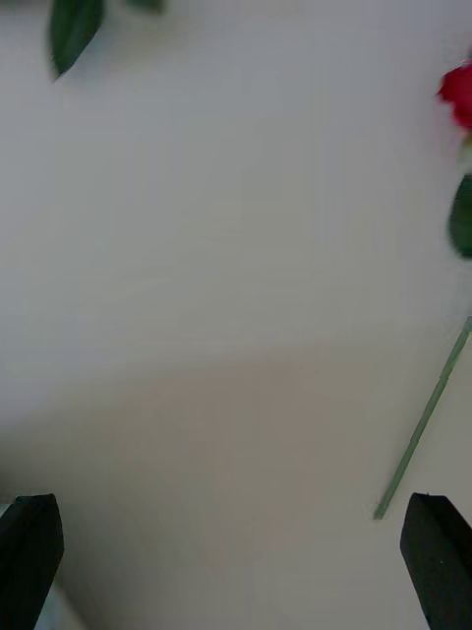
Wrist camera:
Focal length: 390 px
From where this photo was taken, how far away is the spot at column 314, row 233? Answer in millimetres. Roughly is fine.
That's 270 millimeters.
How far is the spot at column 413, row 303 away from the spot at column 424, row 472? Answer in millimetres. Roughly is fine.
Roughly 134 millimeters.
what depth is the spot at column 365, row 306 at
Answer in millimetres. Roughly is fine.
279 millimeters from the camera.
